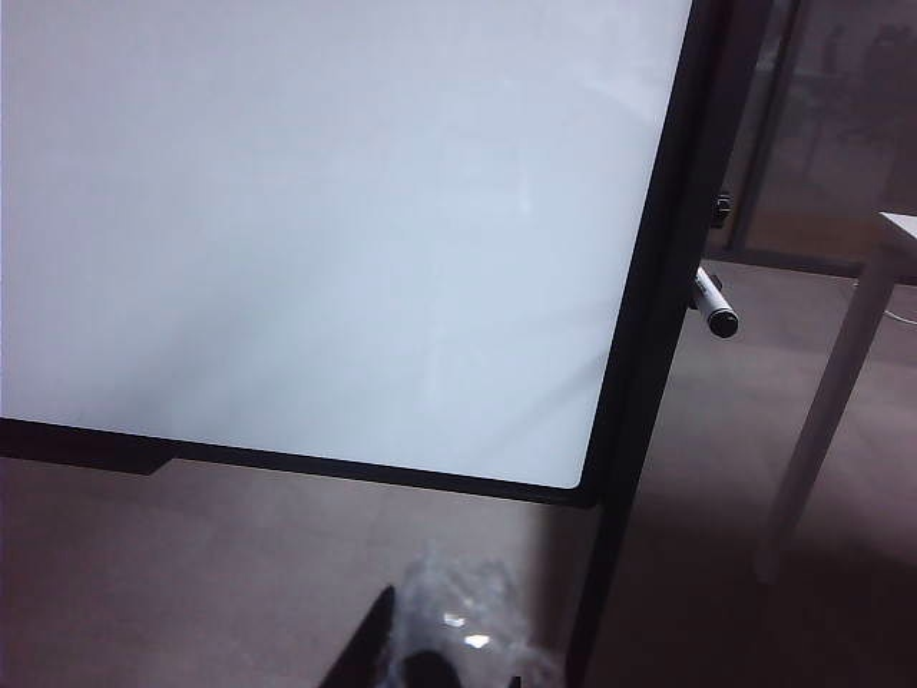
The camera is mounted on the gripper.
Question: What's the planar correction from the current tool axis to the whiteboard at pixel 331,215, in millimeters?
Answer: Left by 83 mm, then down by 65 mm

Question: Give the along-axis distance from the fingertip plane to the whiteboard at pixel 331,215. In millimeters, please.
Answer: 328 mm

